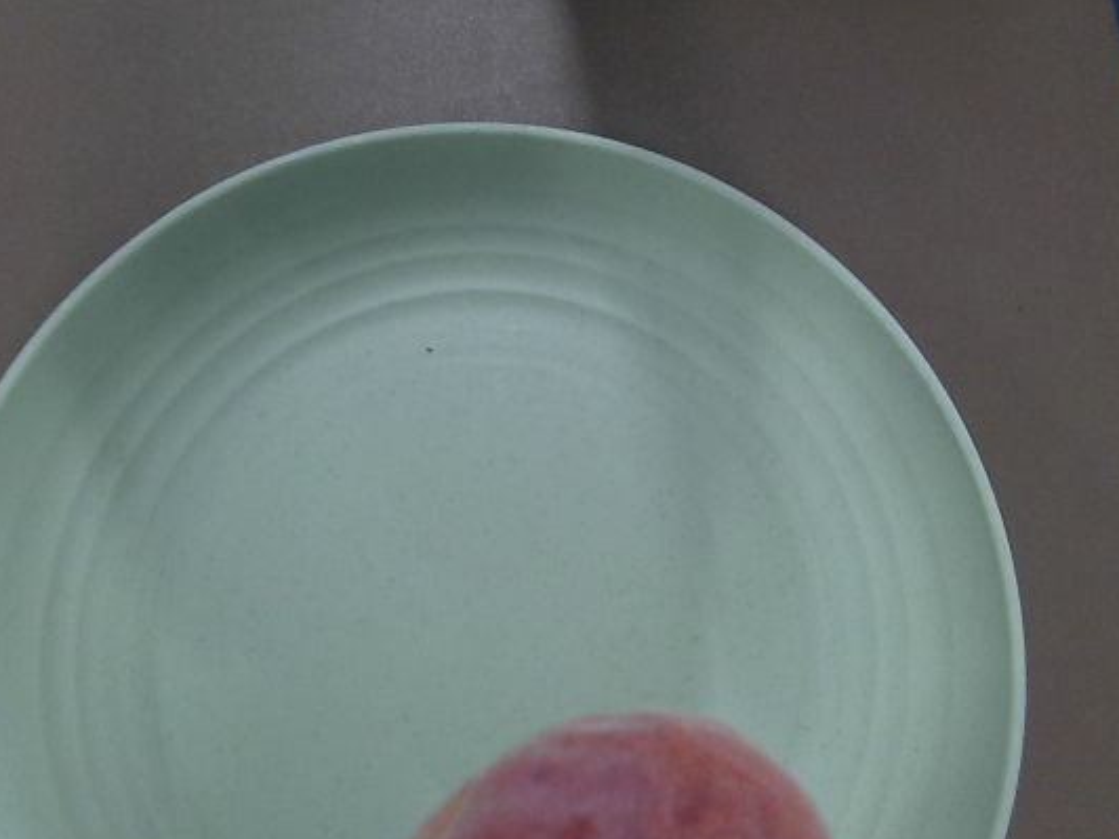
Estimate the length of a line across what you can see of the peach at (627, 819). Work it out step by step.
Actual size ≈ 8.5 cm
Opposite edges: (430, 819), (819, 819)
Size in pixels = 819 − 430 = 389 px
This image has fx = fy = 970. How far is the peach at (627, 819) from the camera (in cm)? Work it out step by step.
Depth = focal length × actual size / size in pixels = 970 × 8.5 / 389 = 21.2 cm
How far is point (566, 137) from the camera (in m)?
0.212
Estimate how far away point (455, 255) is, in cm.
22.7
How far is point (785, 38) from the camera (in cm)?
25.1
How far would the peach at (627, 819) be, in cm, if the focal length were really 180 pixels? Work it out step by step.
Depth = focal length × actual size / size in pixels = 180 × 8.5 / 389 = 3.9 cm
